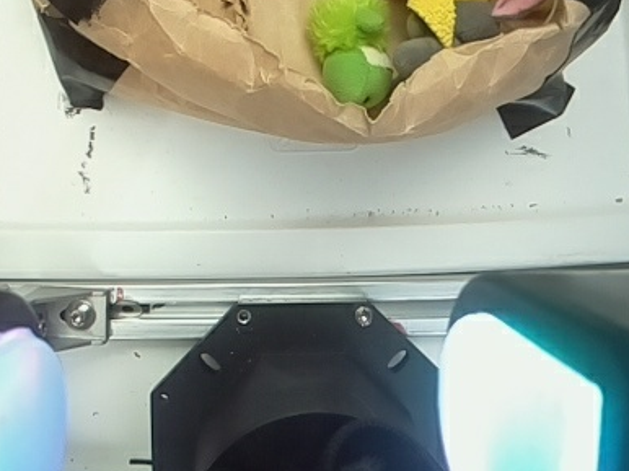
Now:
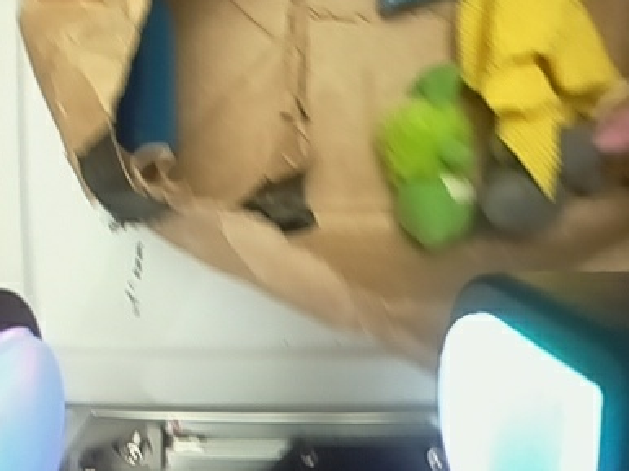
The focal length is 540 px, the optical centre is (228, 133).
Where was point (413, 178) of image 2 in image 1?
[335, 47]
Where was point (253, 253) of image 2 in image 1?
[174, 26]
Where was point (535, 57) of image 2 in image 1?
out of view
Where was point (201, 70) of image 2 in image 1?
out of view
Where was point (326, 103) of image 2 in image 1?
out of view
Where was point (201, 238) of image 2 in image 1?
[132, 22]
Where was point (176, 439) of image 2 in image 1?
[122, 312]
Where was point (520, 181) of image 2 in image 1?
[426, 41]
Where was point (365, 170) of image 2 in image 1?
[299, 57]
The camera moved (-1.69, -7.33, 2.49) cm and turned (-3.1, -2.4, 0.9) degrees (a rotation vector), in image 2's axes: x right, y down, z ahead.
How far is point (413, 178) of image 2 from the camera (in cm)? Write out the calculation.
In image 1: (335, 47)
Lens distortion: small
Corrected for the turn = (335, 47) rotated by (3.1, 2.4, -0.9) degrees = (358, 14)
Shift in y = 14 - 178 = -164 px
Pixels from centre = 14 - 133 = -119 px
Depth = (focal length * move down - pixels from centre * move ahead) / shift = (540 * (-7.33) - (-119) * 2.49) / (-164) = (-3958.2 - (-296.31)) / (-164) = -3661.89 / (-164) = 22.3 cm
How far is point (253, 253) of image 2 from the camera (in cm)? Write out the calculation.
In image 1: (174, 26)
Lens distortion: small
Corrected for the turn = (174, 26) rotated by (3.1, 2.4, -0.9) degrees = (194, -4)
Shift in y = -4 - 253 = -257 px
Pixels from centre = -4 - 133 = -137 px
Depth = (focal length * move down - pixels from centre * move ahead) / shift = (540 * (-7.33) - (-137) * 2.49) / (-257) = (-3958.2 - (-341.13)) / (-257) = -3617.07 / (-257) = 14.1 cm
